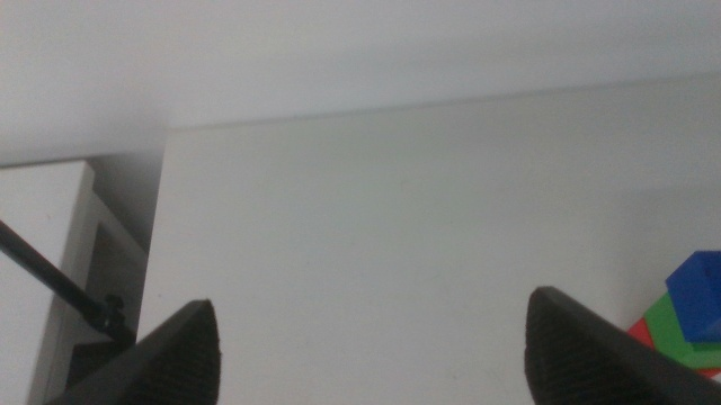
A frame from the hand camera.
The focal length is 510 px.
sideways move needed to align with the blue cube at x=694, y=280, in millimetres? The lateral move that lines the hand up with the blue cube at x=694, y=280 is 240 mm right.
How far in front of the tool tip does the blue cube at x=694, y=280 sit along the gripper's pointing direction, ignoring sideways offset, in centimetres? Looking down the gripper's axis, the fingertips are behind the blue cube at x=694, y=280 by 22.7 cm.
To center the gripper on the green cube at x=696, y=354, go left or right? Aligning the TCP with the green cube at x=696, y=354 requires a shift to the right.
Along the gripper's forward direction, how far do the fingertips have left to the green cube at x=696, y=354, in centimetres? The gripper's remaining advance to be level with the green cube at x=696, y=354 is 21.5 cm.
